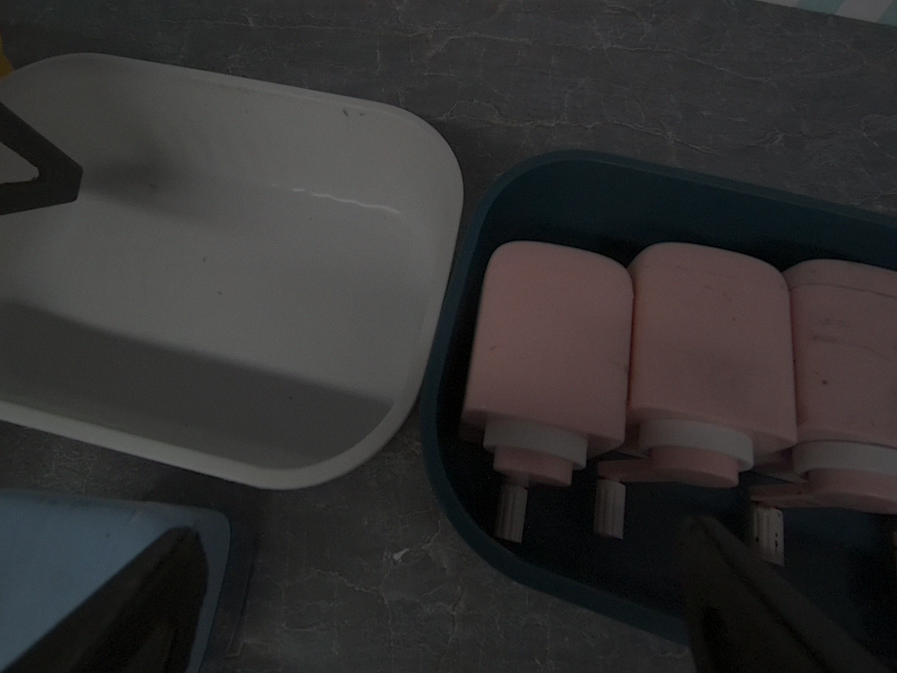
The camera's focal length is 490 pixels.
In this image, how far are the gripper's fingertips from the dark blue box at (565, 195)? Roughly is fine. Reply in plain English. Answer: Approximately 18cm.
